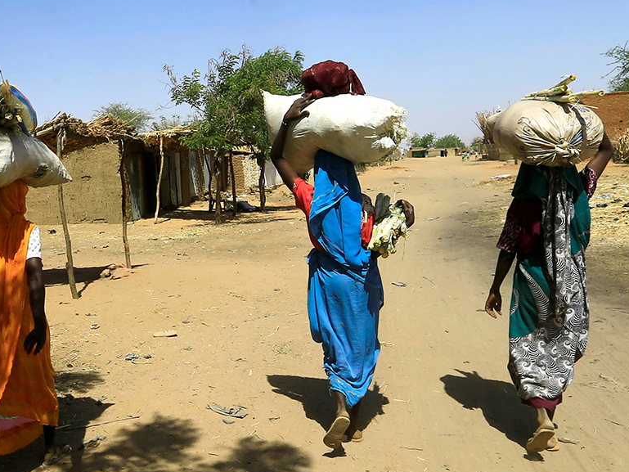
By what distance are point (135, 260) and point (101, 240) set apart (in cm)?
344

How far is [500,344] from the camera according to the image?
564 centimetres

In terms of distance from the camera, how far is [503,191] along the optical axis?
65.6 ft

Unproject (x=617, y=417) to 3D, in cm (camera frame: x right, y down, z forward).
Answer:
(197, 118, 393)

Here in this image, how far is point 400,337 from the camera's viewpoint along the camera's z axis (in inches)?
235

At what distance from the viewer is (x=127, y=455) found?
363cm

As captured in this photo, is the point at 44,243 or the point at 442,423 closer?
the point at 442,423

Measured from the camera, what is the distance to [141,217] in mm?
19467

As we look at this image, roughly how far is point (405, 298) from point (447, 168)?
30780mm

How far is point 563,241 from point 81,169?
15.3 metres

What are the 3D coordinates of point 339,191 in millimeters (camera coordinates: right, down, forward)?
(149, -266, 3702)

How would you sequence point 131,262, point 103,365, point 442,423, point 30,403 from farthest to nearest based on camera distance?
point 131,262 → point 103,365 → point 442,423 → point 30,403

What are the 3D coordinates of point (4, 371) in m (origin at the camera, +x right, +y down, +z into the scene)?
(-1.55, 0.68, 3.22)

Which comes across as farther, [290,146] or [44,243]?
[44,243]

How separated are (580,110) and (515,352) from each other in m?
1.48

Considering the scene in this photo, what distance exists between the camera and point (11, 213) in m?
3.35

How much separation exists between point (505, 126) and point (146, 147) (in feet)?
55.1

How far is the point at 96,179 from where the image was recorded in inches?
659

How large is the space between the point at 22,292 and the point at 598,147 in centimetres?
328

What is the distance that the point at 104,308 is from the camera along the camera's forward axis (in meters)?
7.25

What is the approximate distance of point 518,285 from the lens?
3.67 m

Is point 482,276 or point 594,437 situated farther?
point 482,276

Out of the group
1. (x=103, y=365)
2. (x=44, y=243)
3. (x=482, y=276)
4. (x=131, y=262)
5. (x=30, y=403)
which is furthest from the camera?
(x=44, y=243)
